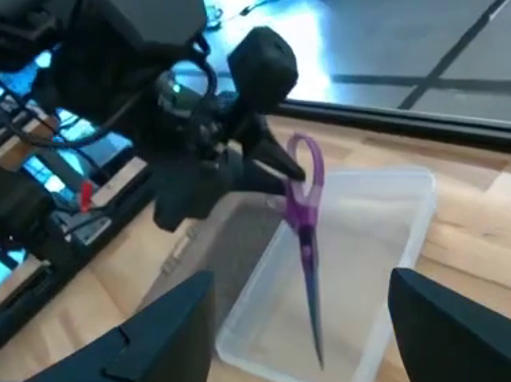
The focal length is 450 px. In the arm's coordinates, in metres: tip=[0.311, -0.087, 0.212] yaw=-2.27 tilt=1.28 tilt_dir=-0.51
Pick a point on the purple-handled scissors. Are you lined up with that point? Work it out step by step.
Purple-handled scissors: pixel (307, 226)
Going straight down, the gripper lands: below the image
Gap right in the image ≈ -0.073 m
Gap up in the image ≈ 0.220 m
Image right, in the arm's axes = (cos(yaw), sin(yaw)) = (cos(-2.27), sin(-2.27)) = (-0.644, -0.765)
Image up, in the arm's axes = (-sin(yaw), cos(yaw)) = (0.765, -0.644)
Move = gap right × image right + gap up × image up = -0.073 × (-0.644, -0.765) + 0.220 × (0.765, -0.644) = (0.215, -0.086) m
New position = tip + move = (0.311, -0.087) + (0.215, -0.086) = (0.526, -0.173) m
Length of the move = √(0.215² + (-0.086)²) = 0.232 m
Lined up (within 0.02 m)? 0.232 ≥ 0.02, so no
